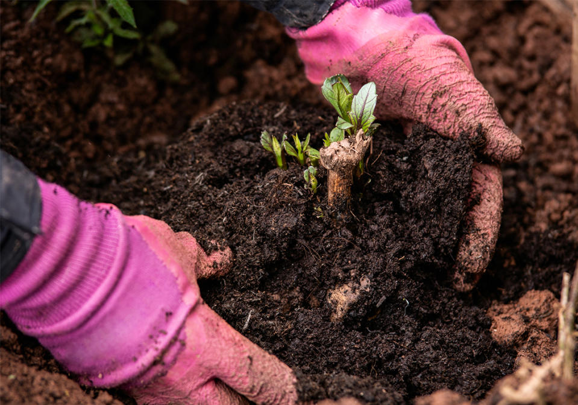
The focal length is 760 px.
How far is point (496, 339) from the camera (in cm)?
46.3
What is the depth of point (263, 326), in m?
0.438
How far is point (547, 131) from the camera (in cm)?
61.5
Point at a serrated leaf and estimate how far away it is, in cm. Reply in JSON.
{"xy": [364, 105], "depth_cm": 44.3}
